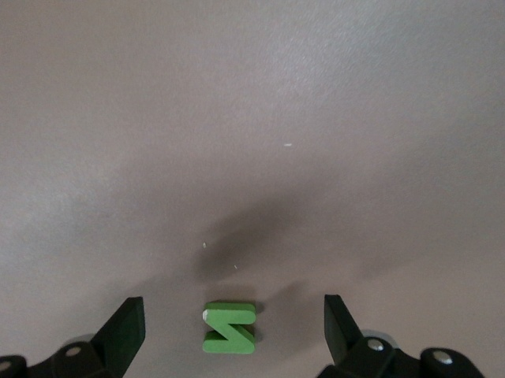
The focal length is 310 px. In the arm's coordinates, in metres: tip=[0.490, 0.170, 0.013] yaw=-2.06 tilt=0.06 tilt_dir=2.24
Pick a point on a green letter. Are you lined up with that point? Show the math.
Green letter: at (230, 327)
Going straight down, the gripper lands at: (236, 284)
Error right in the picture ≈ -0.004 m
Error up in the picture ≈ -0.024 m
Picture right, in the arm's axes = (cos(yaw), sin(yaw)) = (cos(-2.06), sin(-2.06)) = (-0.470, -0.883)
Picture up, in the arm's axes = (-sin(yaw), cos(yaw)) = (0.883, -0.470)
Move = error right × picture right + error up × picture up = -0.004 × (-0.470, -0.883) + (-0.024) × (0.883, -0.470) = (-0.019, 0.015) m
New position = tip + move = (0.490, 0.170) + (-0.019, 0.015) = (0.471, 0.185) m
Length of the move = √((-0.019)² + 0.015²) = 0.024 m
Lined up (within 0.02 m)? 0.024 ≥ 0.02, so no
